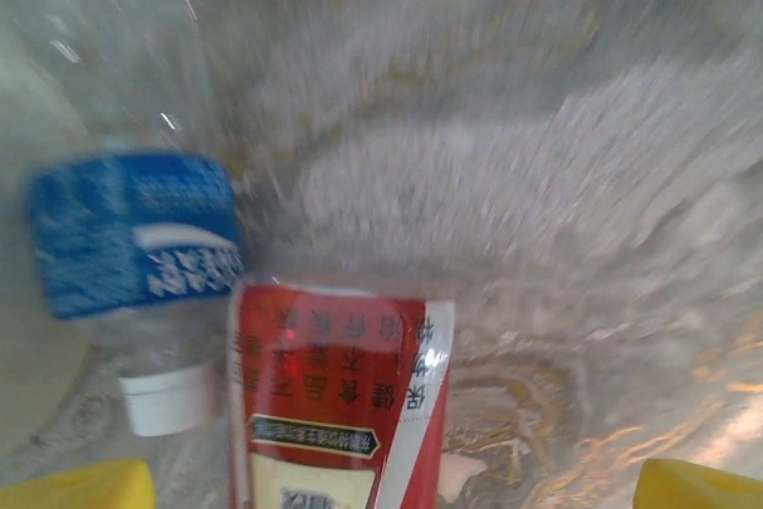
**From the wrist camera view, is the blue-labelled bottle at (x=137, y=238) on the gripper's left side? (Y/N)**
Y

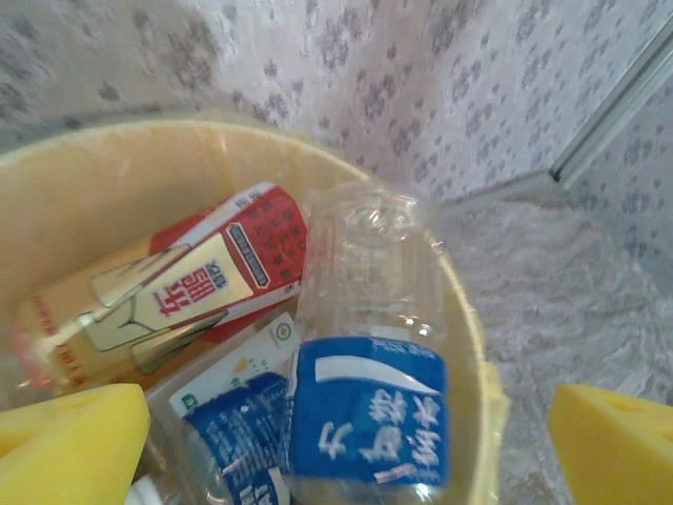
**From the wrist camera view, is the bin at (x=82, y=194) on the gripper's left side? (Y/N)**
Y

